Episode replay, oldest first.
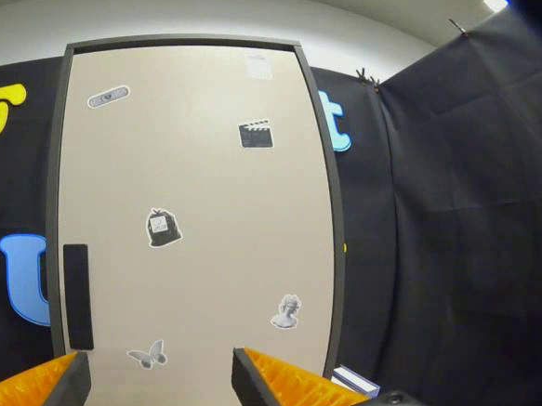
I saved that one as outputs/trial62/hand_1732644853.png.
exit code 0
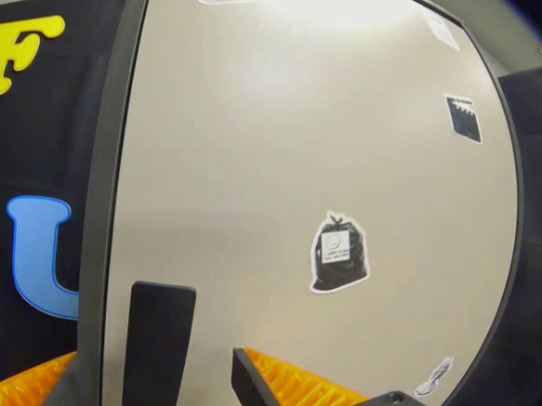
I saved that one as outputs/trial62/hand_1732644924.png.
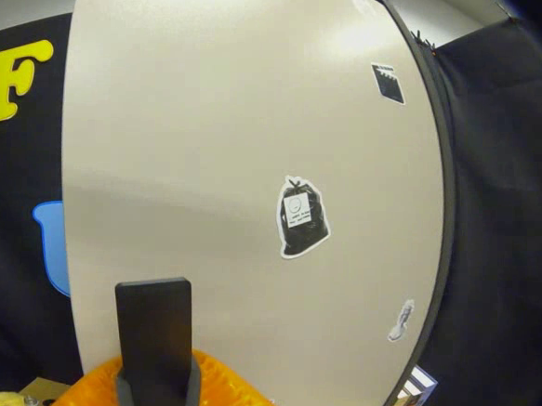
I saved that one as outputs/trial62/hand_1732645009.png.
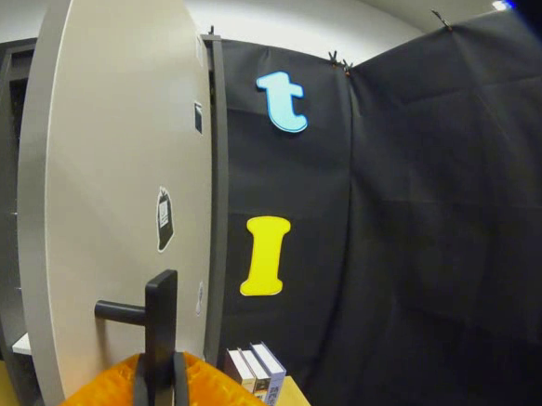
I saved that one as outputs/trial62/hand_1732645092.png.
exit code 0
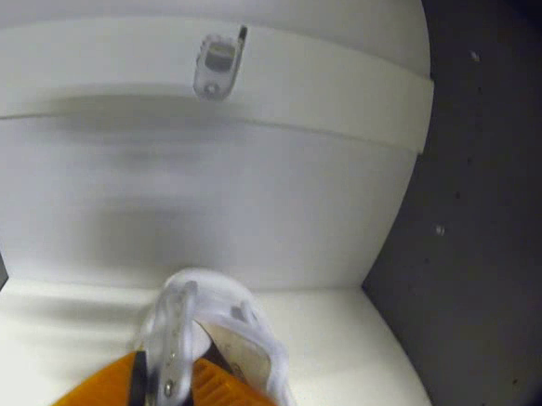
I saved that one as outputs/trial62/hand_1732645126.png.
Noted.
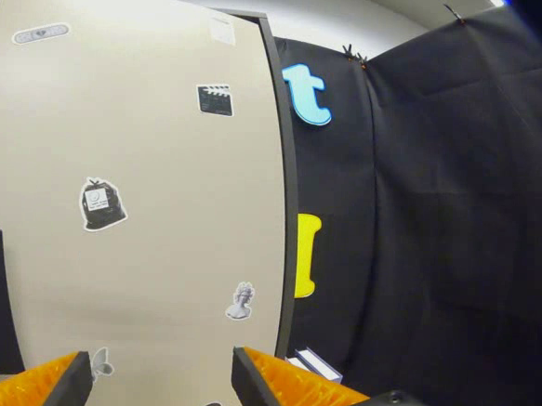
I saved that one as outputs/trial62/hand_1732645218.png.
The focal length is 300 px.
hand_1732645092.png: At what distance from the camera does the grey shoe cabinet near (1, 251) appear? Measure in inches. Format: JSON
{"answer_in": 13.4}
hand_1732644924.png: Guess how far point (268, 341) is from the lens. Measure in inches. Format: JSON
{"answer_in": 6.4}
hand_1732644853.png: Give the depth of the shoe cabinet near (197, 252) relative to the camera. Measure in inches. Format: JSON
{"answer_in": 13.1}
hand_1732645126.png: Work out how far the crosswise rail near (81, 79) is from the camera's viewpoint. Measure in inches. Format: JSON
{"answer_in": 7.2}
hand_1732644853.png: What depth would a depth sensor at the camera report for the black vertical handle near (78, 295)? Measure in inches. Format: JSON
{"answer_in": 11.0}
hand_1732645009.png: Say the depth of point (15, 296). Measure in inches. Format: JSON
{"answer_in": 22.1}
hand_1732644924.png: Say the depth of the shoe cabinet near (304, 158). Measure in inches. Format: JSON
{"answer_in": 7.0}
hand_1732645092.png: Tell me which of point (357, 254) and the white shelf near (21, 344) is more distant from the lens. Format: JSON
{"answer": "point (357, 254)"}
